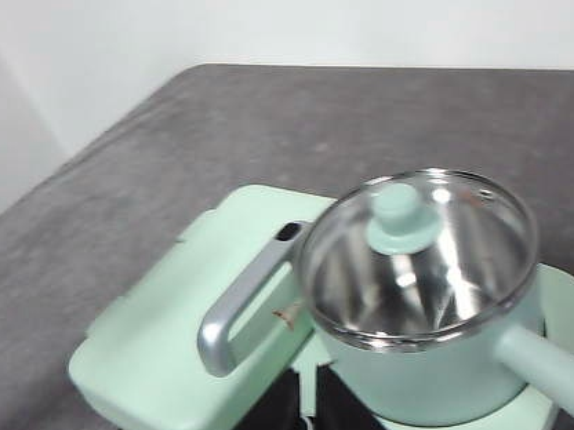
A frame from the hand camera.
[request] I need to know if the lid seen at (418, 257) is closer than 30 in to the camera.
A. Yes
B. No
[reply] A
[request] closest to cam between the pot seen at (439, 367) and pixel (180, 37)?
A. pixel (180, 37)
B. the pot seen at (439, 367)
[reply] B
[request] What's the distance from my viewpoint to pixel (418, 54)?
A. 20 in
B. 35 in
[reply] B
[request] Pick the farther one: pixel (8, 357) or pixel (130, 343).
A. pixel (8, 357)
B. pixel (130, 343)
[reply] A
